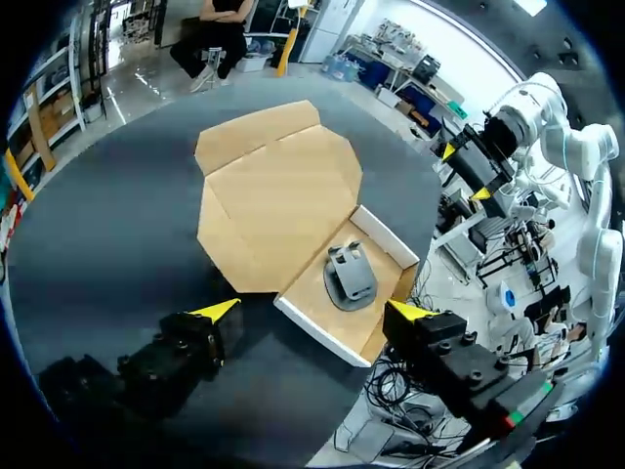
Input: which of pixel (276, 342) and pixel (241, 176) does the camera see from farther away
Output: pixel (276, 342)
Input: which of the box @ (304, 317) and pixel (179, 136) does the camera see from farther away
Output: pixel (179, 136)
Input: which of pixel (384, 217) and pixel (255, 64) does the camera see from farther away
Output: pixel (255, 64)
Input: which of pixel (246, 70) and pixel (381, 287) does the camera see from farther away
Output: pixel (246, 70)
